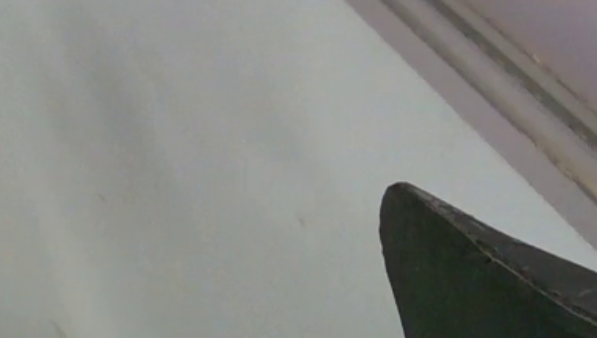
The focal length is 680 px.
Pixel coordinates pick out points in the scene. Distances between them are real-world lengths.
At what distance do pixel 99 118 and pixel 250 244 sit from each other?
0.13m

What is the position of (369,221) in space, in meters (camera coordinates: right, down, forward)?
(0.035, 0.026, 0.359)

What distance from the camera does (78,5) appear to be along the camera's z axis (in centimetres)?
46.5

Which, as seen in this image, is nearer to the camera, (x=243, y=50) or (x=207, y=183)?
(x=207, y=183)

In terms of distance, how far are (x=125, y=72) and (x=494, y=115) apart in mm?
224

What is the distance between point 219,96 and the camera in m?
0.41

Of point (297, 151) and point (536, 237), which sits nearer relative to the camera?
point (536, 237)

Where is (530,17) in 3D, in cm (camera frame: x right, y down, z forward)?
(13.5, -9.0, 41.9)

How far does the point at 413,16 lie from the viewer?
17.12 inches

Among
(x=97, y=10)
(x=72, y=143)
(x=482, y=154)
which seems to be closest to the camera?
(x=482, y=154)

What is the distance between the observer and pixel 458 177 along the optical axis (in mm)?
367

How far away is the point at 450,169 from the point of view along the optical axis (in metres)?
0.37

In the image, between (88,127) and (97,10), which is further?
(97,10)

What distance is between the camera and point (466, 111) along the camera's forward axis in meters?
0.39

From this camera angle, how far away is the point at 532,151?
0.38 m

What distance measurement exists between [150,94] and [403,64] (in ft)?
0.51

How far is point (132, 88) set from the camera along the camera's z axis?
0.42 m

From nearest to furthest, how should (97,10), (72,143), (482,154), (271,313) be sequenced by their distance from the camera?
(271,313), (482,154), (72,143), (97,10)

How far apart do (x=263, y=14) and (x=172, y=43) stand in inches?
2.46

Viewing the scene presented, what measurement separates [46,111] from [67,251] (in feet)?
0.34

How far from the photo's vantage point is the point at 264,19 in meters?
0.44

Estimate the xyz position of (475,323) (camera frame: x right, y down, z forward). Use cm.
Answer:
(2.6, 2.3, 10.8)

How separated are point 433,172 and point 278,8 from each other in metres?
0.15
